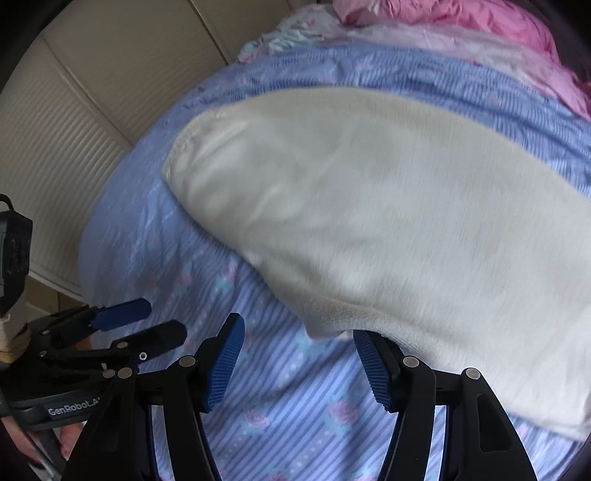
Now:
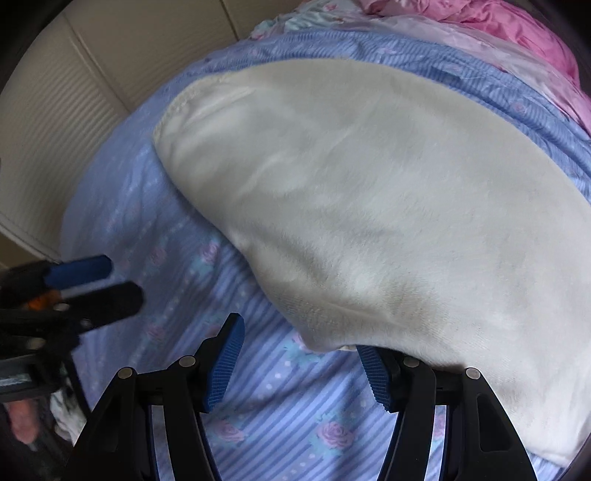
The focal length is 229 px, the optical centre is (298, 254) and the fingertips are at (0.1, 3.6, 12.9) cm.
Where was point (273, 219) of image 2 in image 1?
[277, 238]
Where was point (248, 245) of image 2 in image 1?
[260, 261]
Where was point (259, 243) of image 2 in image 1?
[269, 258]
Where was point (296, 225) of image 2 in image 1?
[295, 241]
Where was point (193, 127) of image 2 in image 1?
[201, 165]
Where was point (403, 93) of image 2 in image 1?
[378, 112]
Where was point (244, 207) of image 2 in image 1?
[254, 232]
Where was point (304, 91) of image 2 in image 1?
[293, 121]
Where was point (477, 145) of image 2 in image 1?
[448, 150]
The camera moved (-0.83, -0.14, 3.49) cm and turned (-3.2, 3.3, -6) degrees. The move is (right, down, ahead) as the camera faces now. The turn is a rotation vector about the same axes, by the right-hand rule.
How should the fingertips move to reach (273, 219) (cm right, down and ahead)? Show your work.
In image 1: (277, 238)
Lens distortion: small
Corrected for the turn = (277, 238) rotated by (3.2, -3.3, 6) degrees = (266, 222)
Parallax in x = 266 - 273 = -7 px, too small to triangulate
Depth: about 13.8 cm
Right of the camera = (x - centre x) * depth / focal length = (273 - 298) * 13.8 / 229 = -1.5 cm
Down from the camera = (y - centre y) * depth / focal length = (219 - 254) * 13.8 / 229 = -2.1 cm
From the fingertips = (right, down, depth) - fingertips = (-1.5, -2.1, 13.8) - (0.1, 3.6, 12.9) = (-1.6, -5.7, 0.9) cm
Would the fingertips close on that exact spot? no
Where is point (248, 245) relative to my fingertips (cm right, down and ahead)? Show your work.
In image 1: (260, 261)
Lens distortion: small
Corrected for the turn = (260, 261) rotated by (3.2, -3.3, 6) degrees = (246, 243)
Parallax in x = 246 - 248 = -2 px, too small to triangulate
Depth: about 13.8 cm
Right of the camera = (x - centre x) * depth / focal length = (248 - 298) * 13.8 / 229 = -3.0 cm
Down from the camera = (y - centre y) * depth / focal length = (245 - 254) * 13.8 / 229 = -0.5 cm
From the fingertips = (right, down, depth) - fingertips = (-3.0, -0.5, 13.8) - (0.1, 3.6, 12.9) = (-3.1, -4.1, 0.9) cm
Would the fingertips close on that exact spot? no
